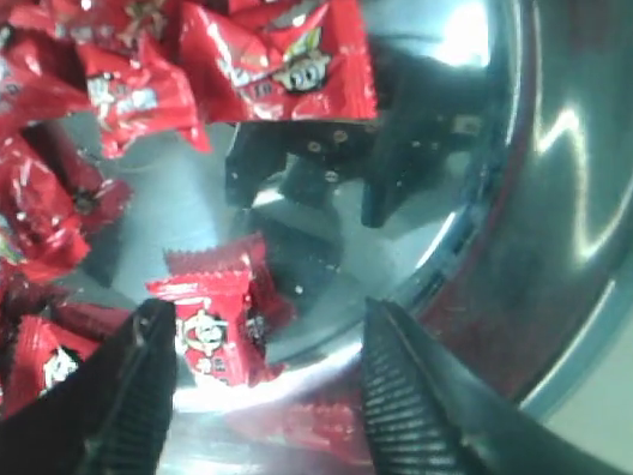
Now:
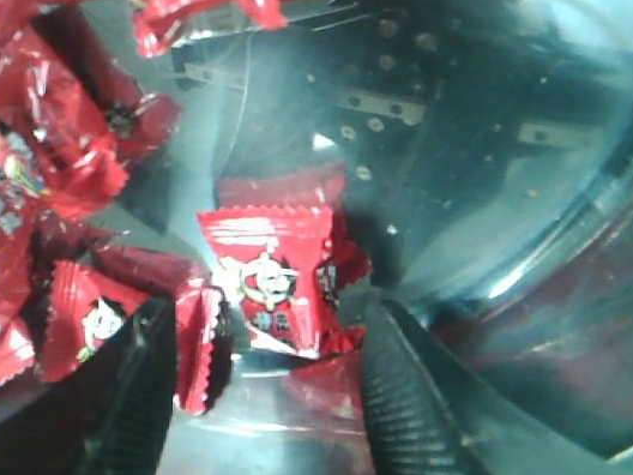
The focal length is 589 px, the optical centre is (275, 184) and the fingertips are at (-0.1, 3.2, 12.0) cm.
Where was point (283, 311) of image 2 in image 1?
[219, 356]
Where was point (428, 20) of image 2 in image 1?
[316, 133]
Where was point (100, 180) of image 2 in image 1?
[67, 251]
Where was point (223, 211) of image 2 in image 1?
[167, 279]
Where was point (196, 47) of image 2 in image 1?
[147, 153]
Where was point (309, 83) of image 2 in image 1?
[234, 179]
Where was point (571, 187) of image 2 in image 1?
[425, 260]
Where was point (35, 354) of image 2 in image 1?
[2, 394]
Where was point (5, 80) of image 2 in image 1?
out of view
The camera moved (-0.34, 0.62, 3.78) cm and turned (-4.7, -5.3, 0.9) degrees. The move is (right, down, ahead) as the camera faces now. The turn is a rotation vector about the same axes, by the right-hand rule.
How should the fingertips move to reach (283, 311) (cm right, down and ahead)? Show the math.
In image 1: (219, 356)
Lens distortion: small, but the point shifts too little to triangulate reliably
Estimated depth ≈ 12.8 cm
Right of the camera = (x − centre x) × depth / focal length = (283 − 275) × 12.8 / 589 = 0.2 cm
Down from the camera = (y − centre y) × depth / focal length = (311 − 184) × 12.8 / 589 = 2.8 cm
Offset = (right, down, depth) − fingertips = (0.2, 2.8, 12.8) − (-0.1, 3.2, 12.0) = (0.3, -0.4, 0.8) cm
If I closed now, would that point be between the fingertips? maybe
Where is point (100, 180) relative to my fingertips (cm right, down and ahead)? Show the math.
In image 1: (67, 251)
Lens distortion: small, but the point shifts too little to triangulate reliably
Estimated depth ≈ 11.7 cm
Right of the camera = (x − centre x) × depth / focal length = (100 − 275) × 11.7 / 589 = -3.5 cm
Down from the camera = (y − centre y) × depth / focal length = (180 − 184) × 11.7 / 589 = -0.1 cm
Offset = (right, down, depth) − fingertips = (-3.5, -0.1, 11.7) − (-0.1, 3.2, 12.0) = (-3.4, -3.3, -0.3) cm
If I closed now, would that point be between the fingertips? no
